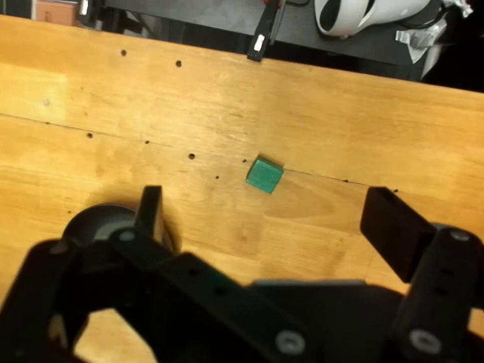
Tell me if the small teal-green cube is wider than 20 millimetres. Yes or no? Yes.
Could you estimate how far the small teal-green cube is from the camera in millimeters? 502 millimetres, roughly.
